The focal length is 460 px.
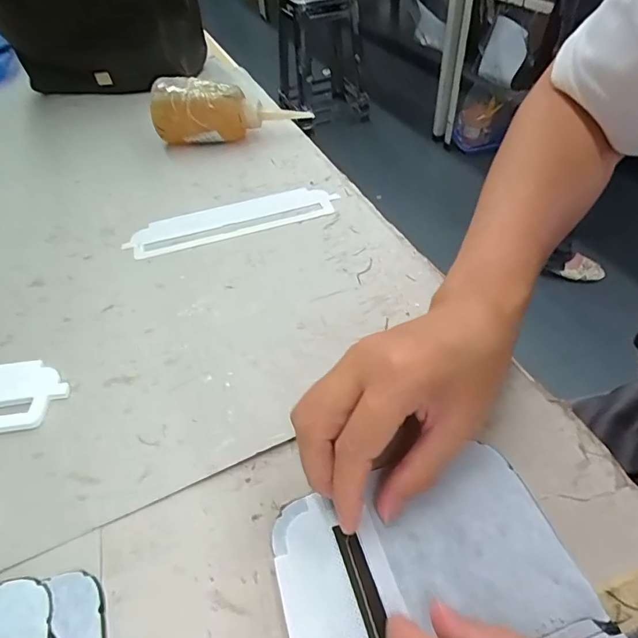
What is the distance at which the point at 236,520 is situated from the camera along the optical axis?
239 millimetres

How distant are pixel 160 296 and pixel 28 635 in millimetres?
219

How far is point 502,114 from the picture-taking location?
1.73m

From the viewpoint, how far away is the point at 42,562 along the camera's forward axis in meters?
0.23

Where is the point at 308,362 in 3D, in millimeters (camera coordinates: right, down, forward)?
(-7, 28, 302)

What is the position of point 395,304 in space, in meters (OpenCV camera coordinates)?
(0.054, -0.010, 0.329)

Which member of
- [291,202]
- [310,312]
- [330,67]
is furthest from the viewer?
[330,67]

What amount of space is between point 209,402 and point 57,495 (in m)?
0.09

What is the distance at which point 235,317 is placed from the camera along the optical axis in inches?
13.11

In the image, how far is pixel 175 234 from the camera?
0.41 meters

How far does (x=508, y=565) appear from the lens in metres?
0.21

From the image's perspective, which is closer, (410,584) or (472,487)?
(410,584)

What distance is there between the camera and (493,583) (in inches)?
8.14

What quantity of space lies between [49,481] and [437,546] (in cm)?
21.3

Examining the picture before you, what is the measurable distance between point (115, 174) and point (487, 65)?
1451mm

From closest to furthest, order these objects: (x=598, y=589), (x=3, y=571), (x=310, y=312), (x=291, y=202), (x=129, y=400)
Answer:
(x=598, y=589) < (x=3, y=571) < (x=129, y=400) < (x=310, y=312) < (x=291, y=202)

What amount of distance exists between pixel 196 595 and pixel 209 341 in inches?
6.06

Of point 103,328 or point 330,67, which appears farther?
point 330,67

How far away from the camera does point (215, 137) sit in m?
0.51

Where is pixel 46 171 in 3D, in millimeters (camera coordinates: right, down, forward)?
(-322, -175, 546)

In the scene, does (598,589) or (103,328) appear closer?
(598,589)

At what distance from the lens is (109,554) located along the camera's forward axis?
0.761 feet
